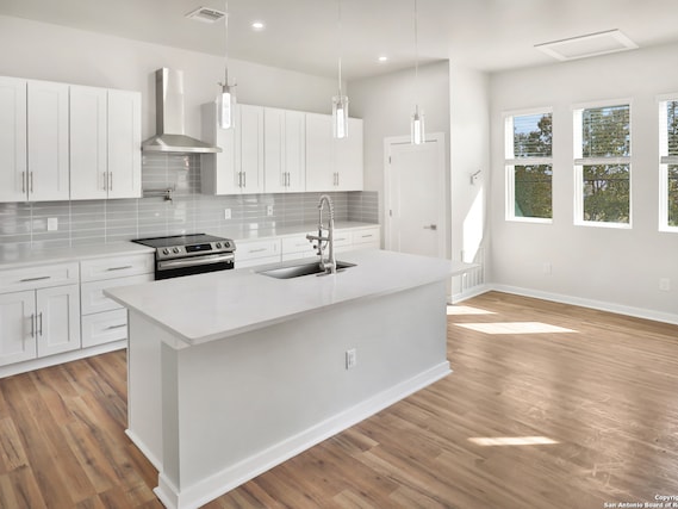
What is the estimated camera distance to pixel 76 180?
4.17 meters

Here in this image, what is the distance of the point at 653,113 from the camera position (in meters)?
5.25

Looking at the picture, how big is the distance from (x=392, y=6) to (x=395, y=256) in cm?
191

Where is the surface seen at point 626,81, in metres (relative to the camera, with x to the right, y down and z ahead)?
(2.96, -1.78, 5.40)

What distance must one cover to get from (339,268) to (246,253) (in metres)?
1.82

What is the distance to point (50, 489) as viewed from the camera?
2.37m

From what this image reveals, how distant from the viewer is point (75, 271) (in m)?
3.94

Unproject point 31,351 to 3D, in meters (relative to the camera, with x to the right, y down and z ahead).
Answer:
(-2.30, 0.72, 3.78)

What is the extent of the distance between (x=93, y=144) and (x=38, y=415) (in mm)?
2215

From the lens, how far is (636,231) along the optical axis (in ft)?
18.0

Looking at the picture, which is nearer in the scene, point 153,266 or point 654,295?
point 153,266

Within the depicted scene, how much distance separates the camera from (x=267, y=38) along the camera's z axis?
474 centimetres

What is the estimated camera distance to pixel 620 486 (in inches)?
96.2

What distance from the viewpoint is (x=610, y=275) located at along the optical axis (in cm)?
574

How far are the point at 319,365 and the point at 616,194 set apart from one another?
171 inches

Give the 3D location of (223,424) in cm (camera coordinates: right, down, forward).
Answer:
(-55, 81, 244)

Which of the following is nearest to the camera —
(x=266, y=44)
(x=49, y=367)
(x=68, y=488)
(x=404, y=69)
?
(x=68, y=488)

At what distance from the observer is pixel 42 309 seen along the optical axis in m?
3.80

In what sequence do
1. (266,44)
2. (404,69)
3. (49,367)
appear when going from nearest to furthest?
(49,367)
(266,44)
(404,69)

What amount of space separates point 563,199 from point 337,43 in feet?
10.3

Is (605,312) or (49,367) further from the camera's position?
(605,312)

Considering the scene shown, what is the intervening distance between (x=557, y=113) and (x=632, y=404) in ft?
12.1
